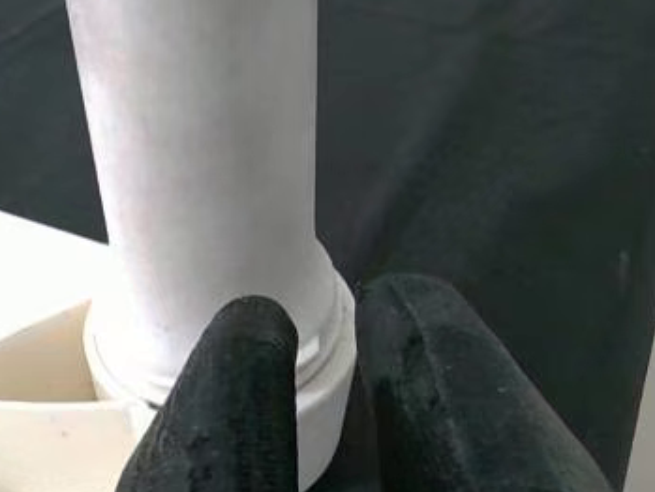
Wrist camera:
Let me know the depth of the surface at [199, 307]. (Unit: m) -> 0.167 m
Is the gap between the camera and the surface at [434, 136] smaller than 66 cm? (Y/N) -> Y
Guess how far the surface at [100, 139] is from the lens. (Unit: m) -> 0.156 m
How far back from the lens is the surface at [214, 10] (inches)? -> 5.3 in
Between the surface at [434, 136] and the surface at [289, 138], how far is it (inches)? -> 7.9 in
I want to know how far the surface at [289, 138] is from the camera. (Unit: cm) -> 15.9 cm
